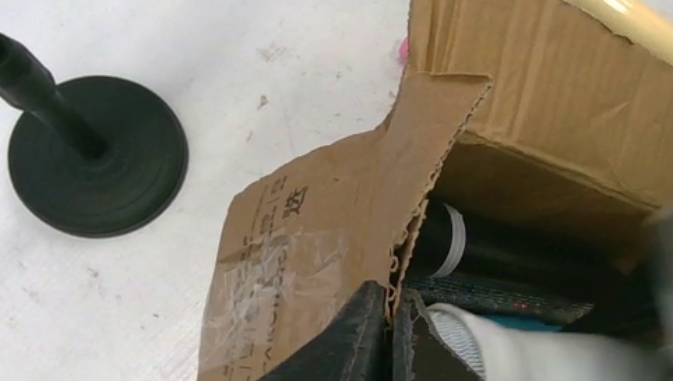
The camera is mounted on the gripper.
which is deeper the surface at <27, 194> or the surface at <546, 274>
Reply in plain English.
Between the surface at <546, 274> and the surface at <27, 194>, the one that lies farther from the camera is the surface at <27, 194>.

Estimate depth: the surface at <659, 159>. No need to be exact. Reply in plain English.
The estimated depth of the surface at <659, 159> from the camera is 263 millimeters.

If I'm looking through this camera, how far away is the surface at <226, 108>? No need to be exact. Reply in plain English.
The surface at <226, 108> appears at a camera distance of 445 millimeters.

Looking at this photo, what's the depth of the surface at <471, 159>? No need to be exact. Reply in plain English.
From the lens, the surface at <471, 159> is about 235 millimeters away.

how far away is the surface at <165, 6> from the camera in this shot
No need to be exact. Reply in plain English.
The distance between the camera and the surface at <165, 6> comes out to 464 millimeters.

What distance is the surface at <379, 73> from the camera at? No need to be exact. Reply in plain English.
Seen from the camera, the surface at <379, 73> lies at a depth of 458 millimeters.

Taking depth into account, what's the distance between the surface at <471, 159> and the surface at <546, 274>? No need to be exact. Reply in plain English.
The 3D distance between the surface at <471, 159> and the surface at <546, 274> comes to 113 millimeters.

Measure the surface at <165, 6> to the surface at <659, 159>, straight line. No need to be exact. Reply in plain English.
The surface at <165, 6> and the surface at <659, 159> sit about 357 millimeters from each other.

